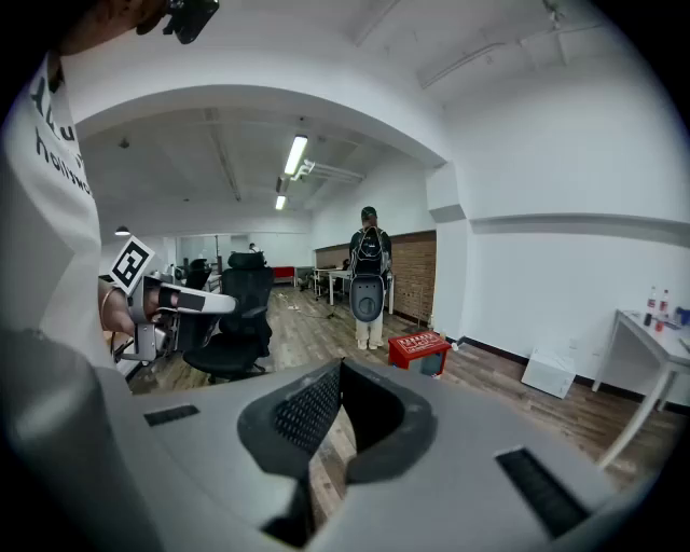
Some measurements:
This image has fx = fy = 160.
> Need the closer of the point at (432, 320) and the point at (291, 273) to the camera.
point at (432, 320)
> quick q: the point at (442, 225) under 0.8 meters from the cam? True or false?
false
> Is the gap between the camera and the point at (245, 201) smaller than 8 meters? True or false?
true
